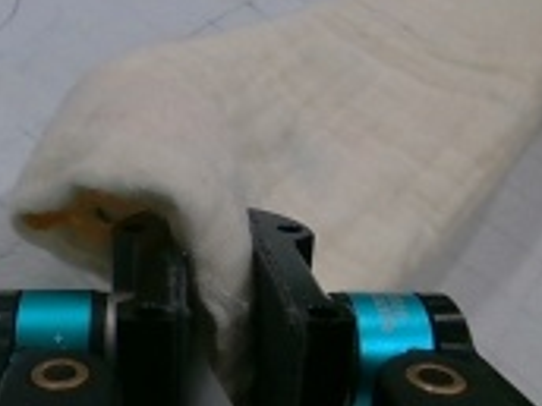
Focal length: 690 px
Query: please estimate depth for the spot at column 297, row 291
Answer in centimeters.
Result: 8.4
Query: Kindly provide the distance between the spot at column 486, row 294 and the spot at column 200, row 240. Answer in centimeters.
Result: 11.4
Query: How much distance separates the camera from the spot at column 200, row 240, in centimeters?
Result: 9.4
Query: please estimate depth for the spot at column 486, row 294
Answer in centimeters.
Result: 18.7
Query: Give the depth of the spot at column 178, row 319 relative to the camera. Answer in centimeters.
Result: 7.7
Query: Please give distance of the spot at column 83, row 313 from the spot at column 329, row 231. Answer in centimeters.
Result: 8.3
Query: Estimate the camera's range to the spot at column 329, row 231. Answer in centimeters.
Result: 15.4
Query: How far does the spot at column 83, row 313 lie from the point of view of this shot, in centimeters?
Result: 7.8
